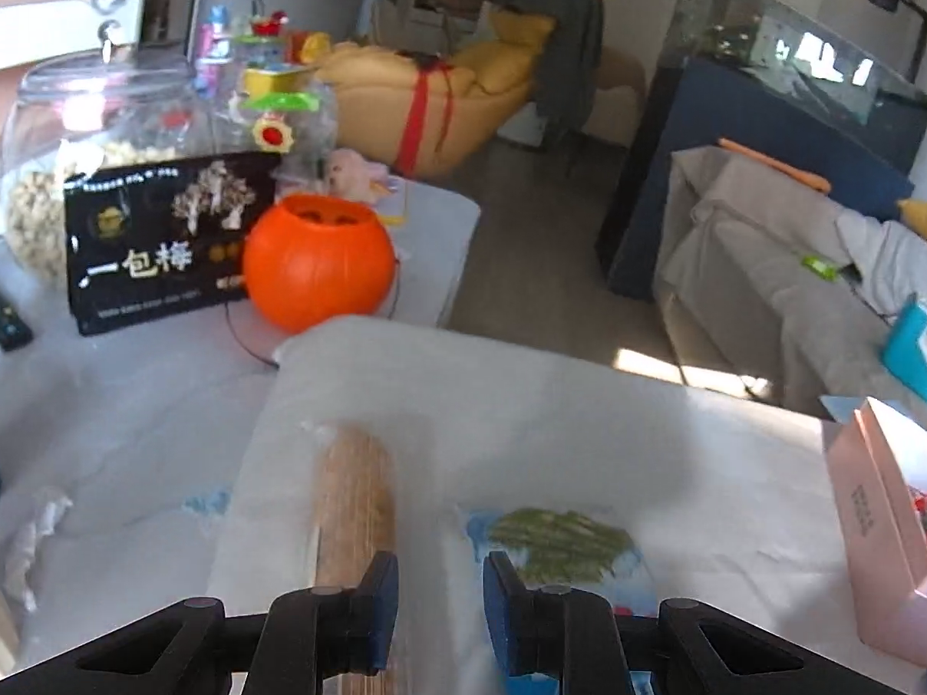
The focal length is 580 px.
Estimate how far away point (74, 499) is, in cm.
35.6
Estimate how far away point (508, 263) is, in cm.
191.1
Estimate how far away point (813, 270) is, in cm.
128.2
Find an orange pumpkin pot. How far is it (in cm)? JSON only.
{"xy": [318, 258], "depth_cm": 49.9}
